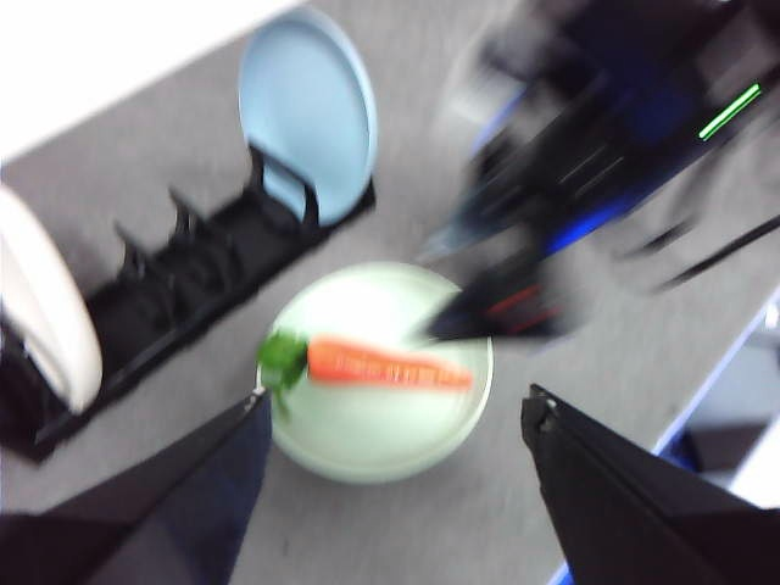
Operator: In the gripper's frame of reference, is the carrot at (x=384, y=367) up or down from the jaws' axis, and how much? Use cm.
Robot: Shift 15 centimeters down.
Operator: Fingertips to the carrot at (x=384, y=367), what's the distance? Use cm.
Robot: Looks like 34 centimeters.
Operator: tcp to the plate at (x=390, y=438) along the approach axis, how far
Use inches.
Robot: About 11 inches along the axis.
